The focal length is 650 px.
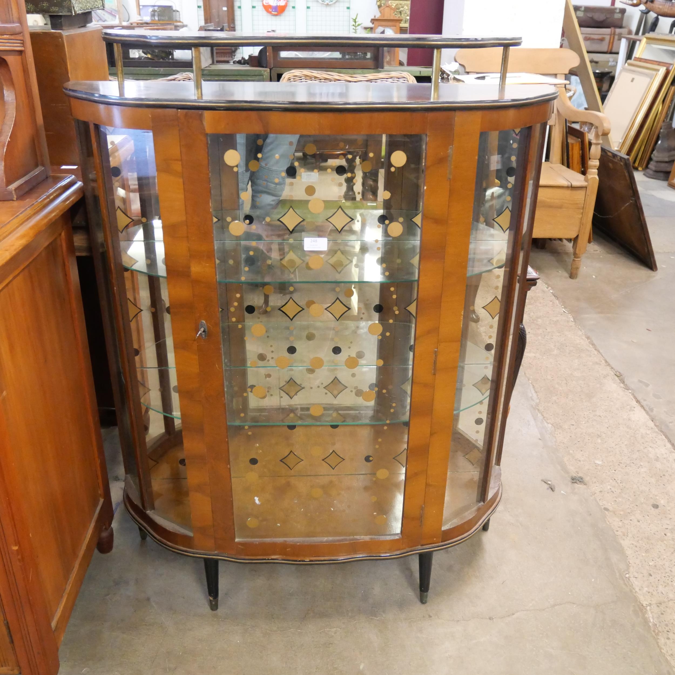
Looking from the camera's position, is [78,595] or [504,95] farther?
[78,595]

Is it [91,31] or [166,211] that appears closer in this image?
[166,211]

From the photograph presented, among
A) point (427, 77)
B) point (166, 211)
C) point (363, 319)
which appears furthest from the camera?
point (427, 77)

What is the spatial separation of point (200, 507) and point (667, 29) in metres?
7.86

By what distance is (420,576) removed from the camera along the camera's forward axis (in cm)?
165

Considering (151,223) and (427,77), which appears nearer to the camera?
(151,223)

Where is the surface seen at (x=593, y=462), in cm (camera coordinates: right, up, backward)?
(88, -43, -225)

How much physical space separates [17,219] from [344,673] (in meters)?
1.20

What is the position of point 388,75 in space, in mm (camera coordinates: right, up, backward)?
(192, 977, -2418)

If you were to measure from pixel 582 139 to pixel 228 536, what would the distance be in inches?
131

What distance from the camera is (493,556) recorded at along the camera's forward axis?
1.85 metres

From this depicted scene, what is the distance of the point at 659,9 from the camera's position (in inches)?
257

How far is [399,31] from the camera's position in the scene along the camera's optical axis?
8.11 metres

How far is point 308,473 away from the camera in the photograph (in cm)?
161

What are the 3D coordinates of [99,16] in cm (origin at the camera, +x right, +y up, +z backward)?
(-229, 308, -623)

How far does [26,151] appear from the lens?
1371 mm

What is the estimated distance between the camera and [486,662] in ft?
5.03

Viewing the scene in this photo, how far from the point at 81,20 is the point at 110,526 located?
1.35 meters

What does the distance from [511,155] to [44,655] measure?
1.39m

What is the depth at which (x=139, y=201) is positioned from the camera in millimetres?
1297

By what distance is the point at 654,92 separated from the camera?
575 centimetres

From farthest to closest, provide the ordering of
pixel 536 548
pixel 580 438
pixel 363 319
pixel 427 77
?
pixel 427 77
pixel 580 438
pixel 536 548
pixel 363 319

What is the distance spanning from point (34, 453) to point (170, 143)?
66 centimetres
